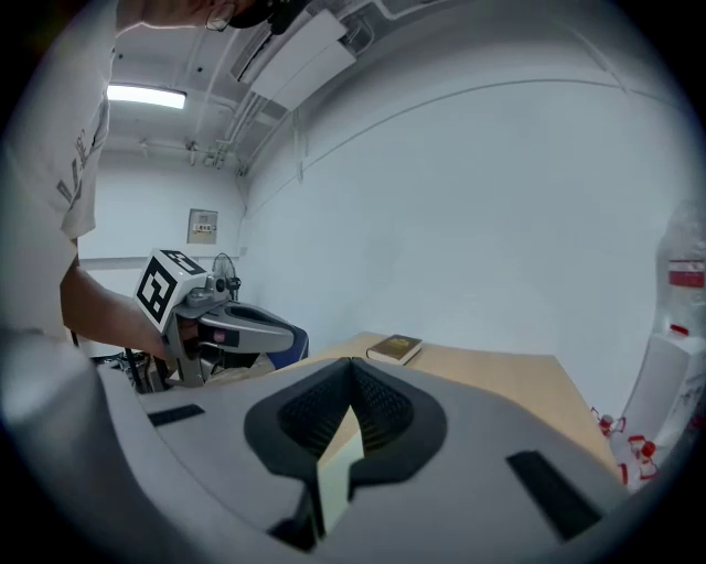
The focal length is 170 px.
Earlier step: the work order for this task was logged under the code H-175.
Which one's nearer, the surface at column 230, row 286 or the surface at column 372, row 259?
The surface at column 372, row 259 is closest.

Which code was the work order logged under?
The work order was logged under the code H-175.

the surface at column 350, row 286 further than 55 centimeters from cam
Yes.

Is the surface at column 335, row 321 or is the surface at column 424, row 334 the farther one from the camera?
The more distant is the surface at column 335, row 321.

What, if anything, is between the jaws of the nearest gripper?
A thin, pale, pointed piece

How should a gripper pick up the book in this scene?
Grip it firmly across its closed covers so that it doesn't fall open.

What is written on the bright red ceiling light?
The ceiling light isn't red; it glows white, and no writing can be seen on it.

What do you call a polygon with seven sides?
A heptagon

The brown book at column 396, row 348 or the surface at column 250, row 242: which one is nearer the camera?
The brown book at column 396, row 348, I think.

